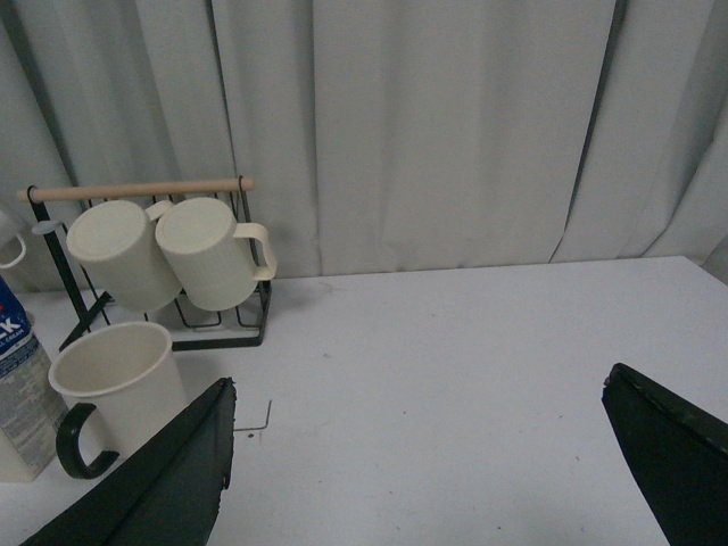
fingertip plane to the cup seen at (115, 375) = 24.7 cm
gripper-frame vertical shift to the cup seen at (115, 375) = 22.5 cm down
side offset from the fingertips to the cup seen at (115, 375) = 24.6 cm to the left
